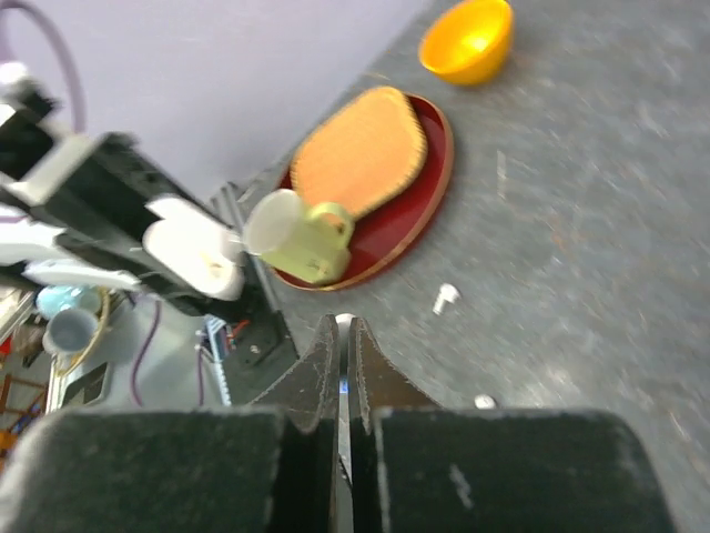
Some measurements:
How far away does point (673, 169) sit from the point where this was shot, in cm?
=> Roughly 36.4 cm from the viewpoint.
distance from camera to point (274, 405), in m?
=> I'd estimate 0.075 m.
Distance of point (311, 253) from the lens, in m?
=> The camera is 0.480 m from point (311, 253).
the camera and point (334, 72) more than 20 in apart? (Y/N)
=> Y
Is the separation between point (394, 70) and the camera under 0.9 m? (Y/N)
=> Y
